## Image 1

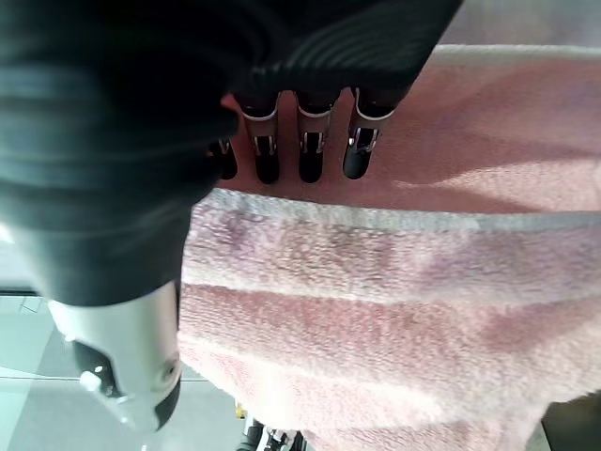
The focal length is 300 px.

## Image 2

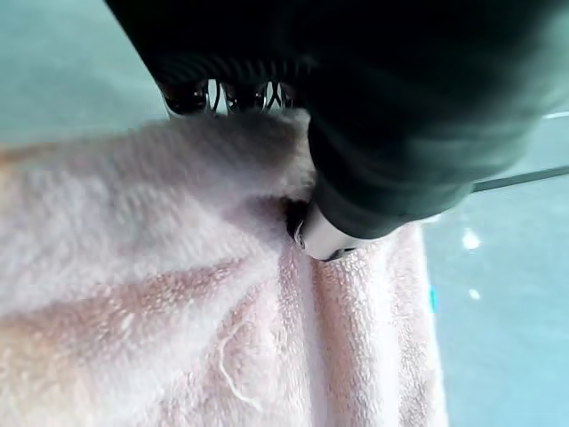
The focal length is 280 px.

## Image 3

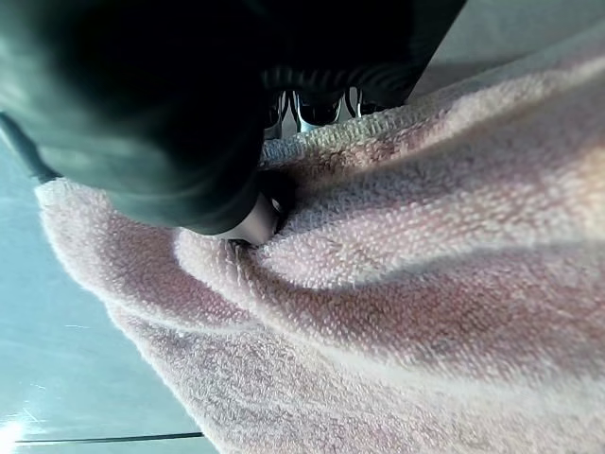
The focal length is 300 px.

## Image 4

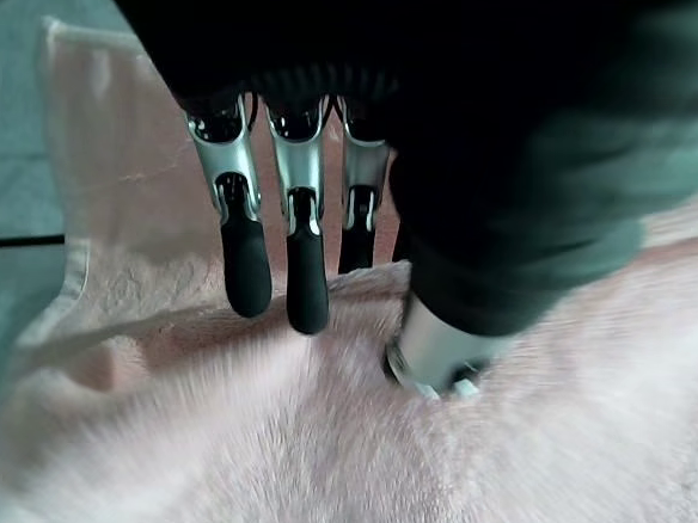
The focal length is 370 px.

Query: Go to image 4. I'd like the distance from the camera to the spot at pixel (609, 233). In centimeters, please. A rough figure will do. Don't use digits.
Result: six centimetres
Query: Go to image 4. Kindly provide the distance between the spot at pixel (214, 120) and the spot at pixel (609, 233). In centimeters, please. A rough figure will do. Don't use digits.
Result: ten centimetres
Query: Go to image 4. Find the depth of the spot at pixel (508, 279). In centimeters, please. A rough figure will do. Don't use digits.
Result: seven centimetres
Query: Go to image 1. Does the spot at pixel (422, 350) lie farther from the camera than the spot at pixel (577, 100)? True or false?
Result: false
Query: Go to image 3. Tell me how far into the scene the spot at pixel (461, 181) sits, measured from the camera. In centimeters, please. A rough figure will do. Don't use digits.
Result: ten centimetres
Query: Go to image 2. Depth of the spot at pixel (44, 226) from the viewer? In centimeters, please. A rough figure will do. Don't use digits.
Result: eleven centimetres
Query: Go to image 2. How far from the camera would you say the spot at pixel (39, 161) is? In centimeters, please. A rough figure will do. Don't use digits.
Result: eleven centimetres
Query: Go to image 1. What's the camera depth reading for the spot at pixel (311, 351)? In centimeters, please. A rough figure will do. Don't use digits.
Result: eleven centimetres
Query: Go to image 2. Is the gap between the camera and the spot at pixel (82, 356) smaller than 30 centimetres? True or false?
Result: true
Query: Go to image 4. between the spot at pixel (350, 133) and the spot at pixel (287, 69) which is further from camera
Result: the spot at pixel (350, 133)
